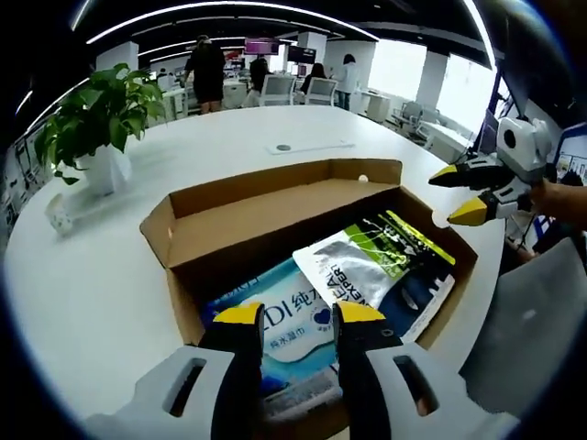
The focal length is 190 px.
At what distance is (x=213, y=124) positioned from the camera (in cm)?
64.8

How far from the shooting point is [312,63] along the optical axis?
295.6 centimetres

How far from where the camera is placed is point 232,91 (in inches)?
92.82

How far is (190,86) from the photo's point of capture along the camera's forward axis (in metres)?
1.92

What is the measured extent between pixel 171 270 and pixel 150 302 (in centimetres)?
12.1

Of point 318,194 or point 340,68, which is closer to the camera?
point 318,194

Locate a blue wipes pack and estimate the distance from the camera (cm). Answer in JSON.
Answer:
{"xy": [293, 335], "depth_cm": 14.8}

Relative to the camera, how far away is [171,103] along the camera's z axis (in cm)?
200.0

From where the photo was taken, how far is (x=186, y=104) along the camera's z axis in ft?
7.00

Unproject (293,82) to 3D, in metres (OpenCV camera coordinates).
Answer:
(-0.097, -1.878, 2.211)

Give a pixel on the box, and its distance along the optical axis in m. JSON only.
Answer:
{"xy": [275, 225], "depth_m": 0.172}

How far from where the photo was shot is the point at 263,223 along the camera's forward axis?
7.21 inches

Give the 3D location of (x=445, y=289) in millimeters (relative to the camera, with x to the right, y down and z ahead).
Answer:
(157, 76, 157)

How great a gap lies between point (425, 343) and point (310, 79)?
3.27 metres

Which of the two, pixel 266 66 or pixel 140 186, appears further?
pixel 266 66

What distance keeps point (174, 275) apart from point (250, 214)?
11.5 centimetres

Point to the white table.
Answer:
[110, 275]

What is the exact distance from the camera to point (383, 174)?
10.84 inches

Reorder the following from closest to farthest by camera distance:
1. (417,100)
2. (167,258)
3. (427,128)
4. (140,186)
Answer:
(167,258) → (140,186) → (427,128) → (417,100)

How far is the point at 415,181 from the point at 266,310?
0.50 m
